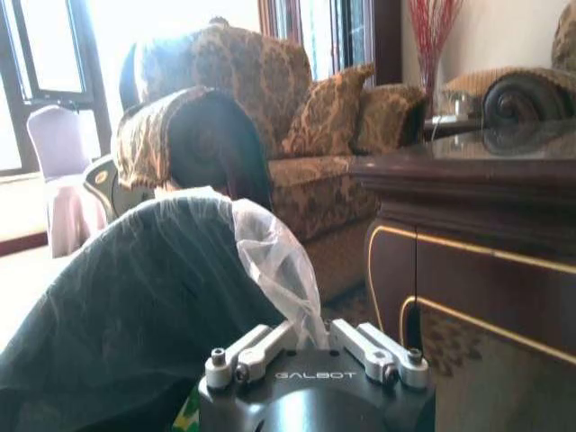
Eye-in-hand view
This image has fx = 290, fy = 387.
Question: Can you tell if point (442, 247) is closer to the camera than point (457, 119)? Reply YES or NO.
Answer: YES

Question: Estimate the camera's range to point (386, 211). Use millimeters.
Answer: 571 mm

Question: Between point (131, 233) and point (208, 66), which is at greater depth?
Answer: point (208, 66)

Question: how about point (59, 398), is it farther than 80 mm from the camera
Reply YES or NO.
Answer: YES

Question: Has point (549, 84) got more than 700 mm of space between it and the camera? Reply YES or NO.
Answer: YES

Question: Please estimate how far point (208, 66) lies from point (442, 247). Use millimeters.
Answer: 1237 mm

